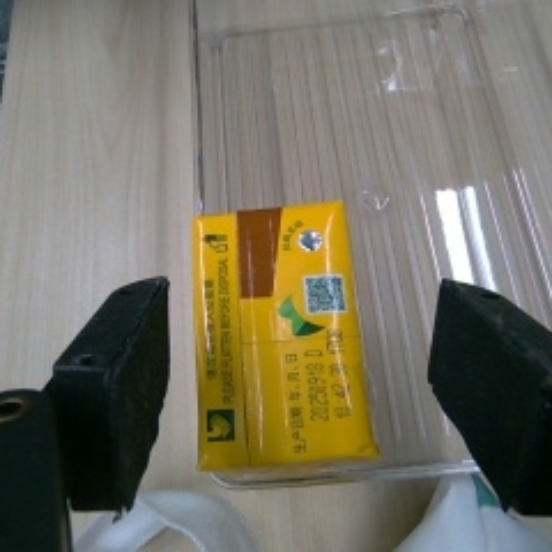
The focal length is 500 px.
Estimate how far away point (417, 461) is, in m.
0.211
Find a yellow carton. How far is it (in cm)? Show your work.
Location: (279, 334)
Opposite edges: (269, 210), (288, 462)
Span in pixels = √((288 − 269)² + (462 − 210)²) = 253 px
Actual span ≈ 6.1 cm
Distance from the camera = focal length × actual span / span in pixels = 500 × 6.1 / 253 = 12.1 cm
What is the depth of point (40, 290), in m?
0.252
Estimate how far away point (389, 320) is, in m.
0.235
